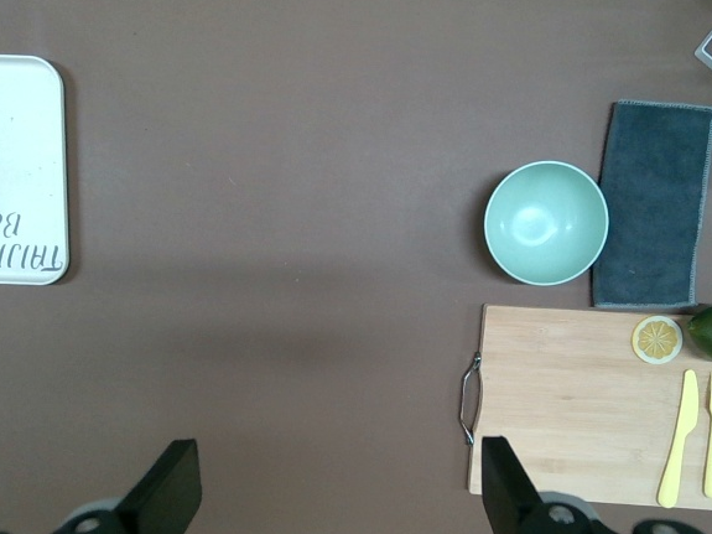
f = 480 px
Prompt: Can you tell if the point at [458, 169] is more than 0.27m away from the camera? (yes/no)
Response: yes

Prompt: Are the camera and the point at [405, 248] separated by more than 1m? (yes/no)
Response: no

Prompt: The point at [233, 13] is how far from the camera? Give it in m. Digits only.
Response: 0.554

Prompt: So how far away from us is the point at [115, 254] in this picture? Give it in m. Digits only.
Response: 0.589

